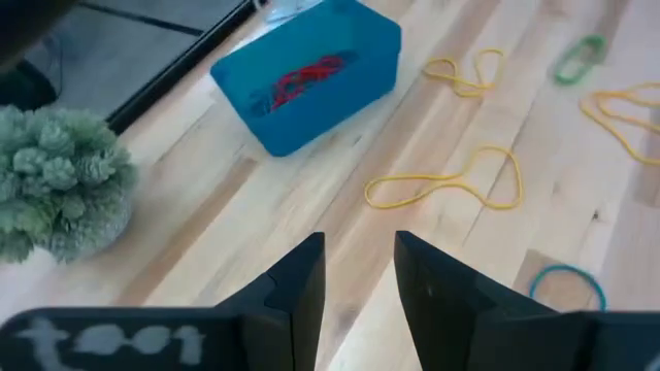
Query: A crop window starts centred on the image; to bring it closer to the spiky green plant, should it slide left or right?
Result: left
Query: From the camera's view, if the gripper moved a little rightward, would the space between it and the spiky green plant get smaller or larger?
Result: larger
